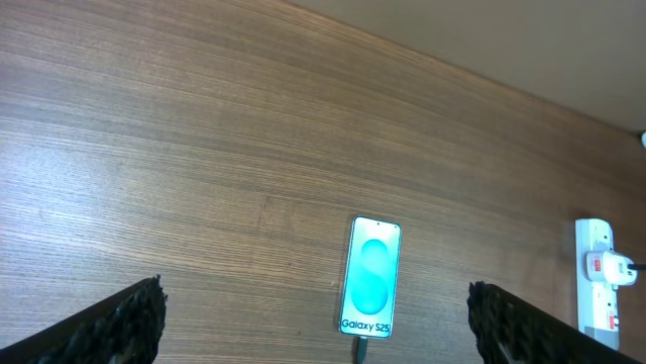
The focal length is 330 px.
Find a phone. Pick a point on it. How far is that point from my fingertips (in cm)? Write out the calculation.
Where the fingertips would meet: at (320, 299), depth ≈ 9.5 cm
Phone: at (375, 237), depth ≈ 43.3 cm
Forward = object depth - fingertip depth = 43.3 - 9.5 = 33.8 cm
Right of the fingertips ≈ 7.0 cm
Down from the fingertips ≈ 3.7 cm
Distance = sqrt(forward^2 + right^2 + down^2) = sqrt(33.8^2 + 7.0^2 + 3.7^2) = 34.7 cm
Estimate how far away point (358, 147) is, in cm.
46.2
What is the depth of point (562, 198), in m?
0.566
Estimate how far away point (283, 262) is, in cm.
39.7
